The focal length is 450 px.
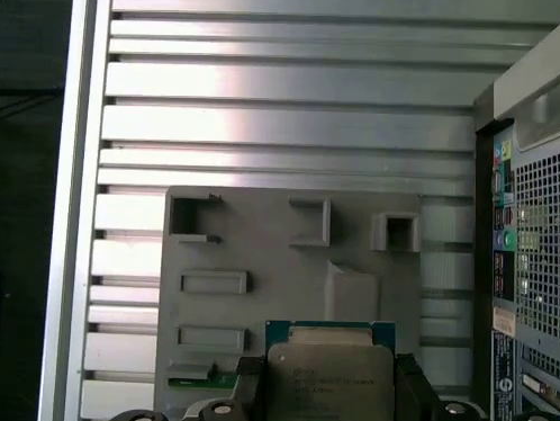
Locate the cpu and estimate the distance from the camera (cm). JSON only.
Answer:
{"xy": [330, 397], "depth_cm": 15.0}

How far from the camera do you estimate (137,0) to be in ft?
1.34

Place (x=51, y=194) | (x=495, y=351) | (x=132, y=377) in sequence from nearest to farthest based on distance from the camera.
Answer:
(x=495, y=351)
(x=132, y=377)
(x=51, y=194)

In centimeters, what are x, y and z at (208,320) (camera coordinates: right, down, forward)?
(-5.9, 9.1, 37.8)

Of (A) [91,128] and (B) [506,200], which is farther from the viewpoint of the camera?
(A) [91,128]

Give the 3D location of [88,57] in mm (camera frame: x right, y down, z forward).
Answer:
(-175, -139, 412)

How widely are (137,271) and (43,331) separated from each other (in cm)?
104.7

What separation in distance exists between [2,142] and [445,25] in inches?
52.09

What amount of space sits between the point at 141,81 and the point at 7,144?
1.12 m

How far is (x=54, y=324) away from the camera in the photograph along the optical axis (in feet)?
1.29

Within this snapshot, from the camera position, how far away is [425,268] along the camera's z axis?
1.233ft

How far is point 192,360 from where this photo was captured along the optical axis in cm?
37.6

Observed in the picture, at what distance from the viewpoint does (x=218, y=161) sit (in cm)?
39.5

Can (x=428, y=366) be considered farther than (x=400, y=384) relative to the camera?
Yes

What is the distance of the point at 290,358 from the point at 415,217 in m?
0.21

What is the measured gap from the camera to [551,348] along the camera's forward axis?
0.860 ft

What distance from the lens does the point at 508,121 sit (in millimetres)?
323

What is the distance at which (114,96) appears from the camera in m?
0.41
